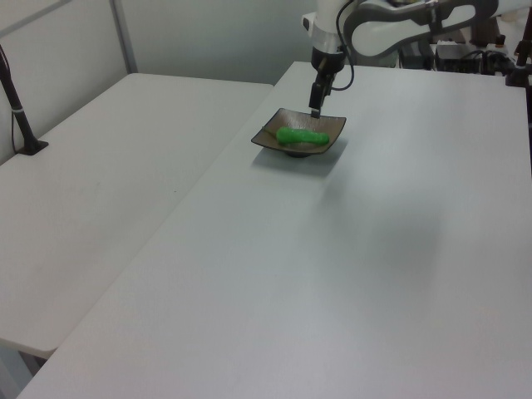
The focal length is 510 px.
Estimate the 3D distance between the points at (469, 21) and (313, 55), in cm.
33.8
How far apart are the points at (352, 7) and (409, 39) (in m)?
0.148
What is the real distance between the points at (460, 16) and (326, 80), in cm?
32.9
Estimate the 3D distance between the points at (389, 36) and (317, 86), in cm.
22.9
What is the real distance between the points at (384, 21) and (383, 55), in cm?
6.8
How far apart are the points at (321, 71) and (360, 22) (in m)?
0.211
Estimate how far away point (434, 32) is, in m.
0.882
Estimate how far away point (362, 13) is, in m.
0.899
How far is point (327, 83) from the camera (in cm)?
113.4
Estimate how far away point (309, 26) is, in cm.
108.0
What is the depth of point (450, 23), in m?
0.866
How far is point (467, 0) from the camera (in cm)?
83.6
